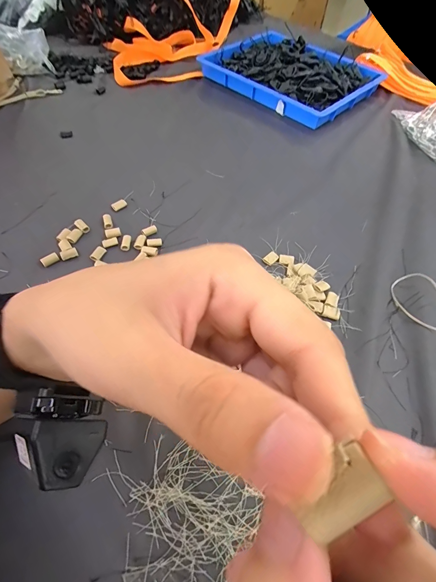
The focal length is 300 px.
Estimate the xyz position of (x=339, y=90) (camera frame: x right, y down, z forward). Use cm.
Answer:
(26.1, -43.0, 64.3)

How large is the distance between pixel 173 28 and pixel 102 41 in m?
0.20

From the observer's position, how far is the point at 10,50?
0.74 m

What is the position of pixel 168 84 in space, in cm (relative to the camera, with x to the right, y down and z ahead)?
(-11.8, -49.7, 72.2)

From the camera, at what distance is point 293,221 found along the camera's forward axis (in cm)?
45.6

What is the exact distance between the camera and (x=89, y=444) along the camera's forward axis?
14.4 cm

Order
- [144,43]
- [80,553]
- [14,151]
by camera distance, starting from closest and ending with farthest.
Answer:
[80,553]
[14,151]
[144,43]

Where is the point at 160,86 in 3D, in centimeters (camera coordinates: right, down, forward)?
(-13.7, -48.5, 71.3)

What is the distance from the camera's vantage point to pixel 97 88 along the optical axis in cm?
68.5

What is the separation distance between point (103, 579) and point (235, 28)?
1243 mm

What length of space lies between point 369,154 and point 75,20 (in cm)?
87.9

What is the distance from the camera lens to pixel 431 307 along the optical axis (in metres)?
0.36

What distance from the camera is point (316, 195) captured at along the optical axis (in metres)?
0.48

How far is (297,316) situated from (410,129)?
722mm

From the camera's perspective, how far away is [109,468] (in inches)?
10.37

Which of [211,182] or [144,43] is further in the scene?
[144,43]

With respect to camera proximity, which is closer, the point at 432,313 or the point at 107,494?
the point at 107,494

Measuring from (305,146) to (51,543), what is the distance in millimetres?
653

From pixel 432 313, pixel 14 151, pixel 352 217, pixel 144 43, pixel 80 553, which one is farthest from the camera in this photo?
pixel 144 43

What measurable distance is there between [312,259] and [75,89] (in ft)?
2.22

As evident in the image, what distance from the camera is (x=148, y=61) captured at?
0.76 metres

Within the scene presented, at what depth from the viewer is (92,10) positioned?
801mm

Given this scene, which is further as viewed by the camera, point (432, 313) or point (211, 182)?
point (211, 182)
